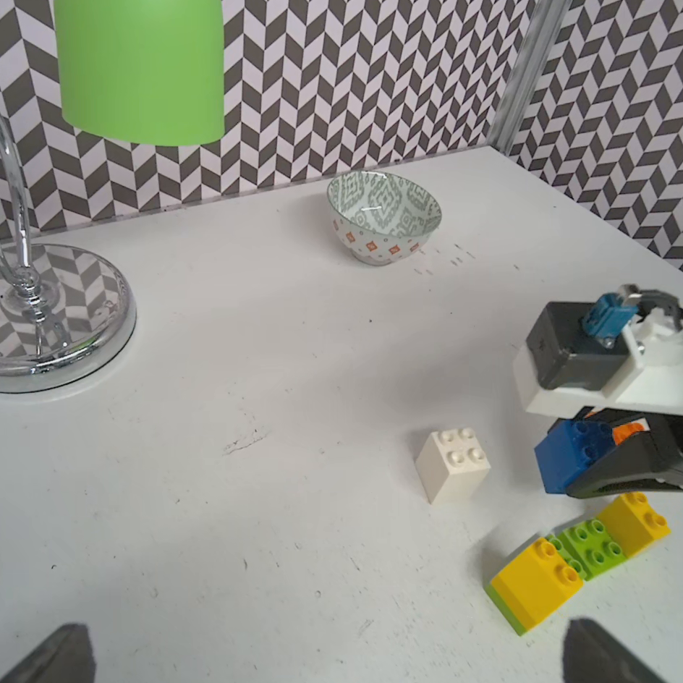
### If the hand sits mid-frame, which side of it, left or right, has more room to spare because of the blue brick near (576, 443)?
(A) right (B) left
(B)

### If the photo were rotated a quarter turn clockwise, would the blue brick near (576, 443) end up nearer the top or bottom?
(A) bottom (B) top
(A)

